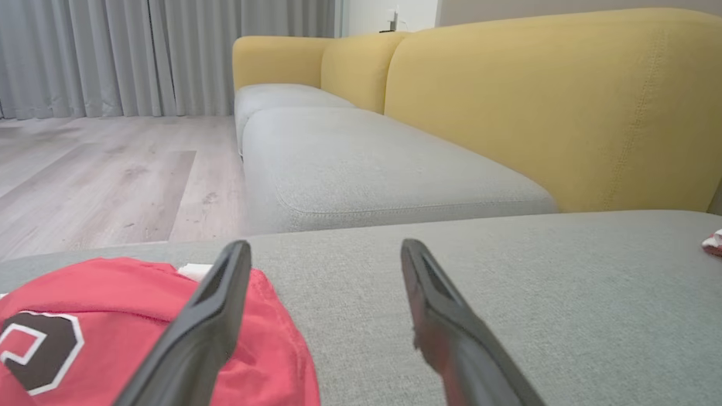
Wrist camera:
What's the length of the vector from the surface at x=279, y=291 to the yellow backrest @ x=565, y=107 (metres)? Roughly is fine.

Approx. 0.73 m

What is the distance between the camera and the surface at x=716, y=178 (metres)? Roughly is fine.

Approx. 0.78 m

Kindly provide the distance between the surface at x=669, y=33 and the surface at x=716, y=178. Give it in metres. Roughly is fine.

Approx. 0.32 m

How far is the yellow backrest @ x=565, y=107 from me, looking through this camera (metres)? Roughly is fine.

Approx. 0.79 m

